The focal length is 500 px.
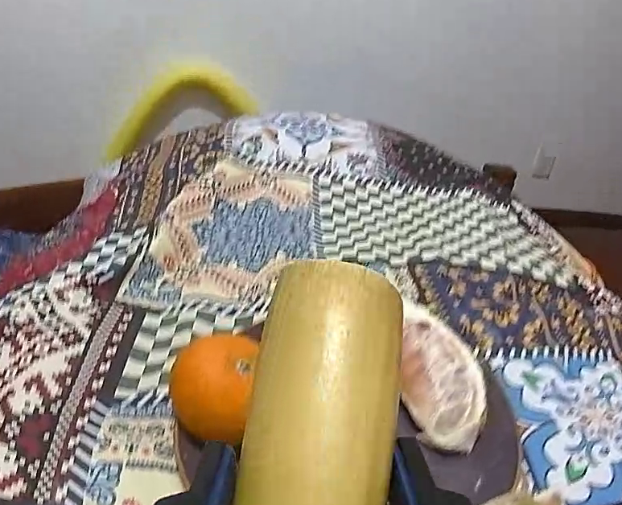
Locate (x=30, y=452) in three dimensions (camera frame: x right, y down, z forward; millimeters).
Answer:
(-156, 104, 224)

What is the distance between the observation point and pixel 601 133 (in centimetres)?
165.3

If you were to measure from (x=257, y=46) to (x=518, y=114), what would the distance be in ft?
2.952

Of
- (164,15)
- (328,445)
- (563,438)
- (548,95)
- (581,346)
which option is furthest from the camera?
(548,95)

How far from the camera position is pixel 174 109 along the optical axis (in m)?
1.357

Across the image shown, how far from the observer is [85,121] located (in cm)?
133.0

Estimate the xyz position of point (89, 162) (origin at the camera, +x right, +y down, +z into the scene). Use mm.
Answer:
(-672, -293, 1400)

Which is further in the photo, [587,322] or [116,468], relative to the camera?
[587,322]

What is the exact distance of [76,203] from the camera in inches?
31.62

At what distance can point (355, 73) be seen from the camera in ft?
4.642

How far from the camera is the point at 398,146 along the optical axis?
0.665 meters

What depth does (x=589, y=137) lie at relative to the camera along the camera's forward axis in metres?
1.653

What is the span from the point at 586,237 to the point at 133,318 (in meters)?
1.945

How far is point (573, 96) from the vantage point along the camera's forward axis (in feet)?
5.080

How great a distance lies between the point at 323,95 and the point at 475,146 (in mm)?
564

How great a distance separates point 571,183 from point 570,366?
1713mm

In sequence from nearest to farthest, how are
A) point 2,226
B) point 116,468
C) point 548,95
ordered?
point 116,468, point 2,226, point 548,95

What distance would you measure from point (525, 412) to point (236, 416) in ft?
0.589

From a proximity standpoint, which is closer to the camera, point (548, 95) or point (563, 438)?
point (563, 438)

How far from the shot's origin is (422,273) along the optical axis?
412mm

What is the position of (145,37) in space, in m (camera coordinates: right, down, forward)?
(-0.455, -0.615, 1.241)

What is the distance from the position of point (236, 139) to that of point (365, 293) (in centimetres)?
52.1

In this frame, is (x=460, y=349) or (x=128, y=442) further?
(x=460, y=349)
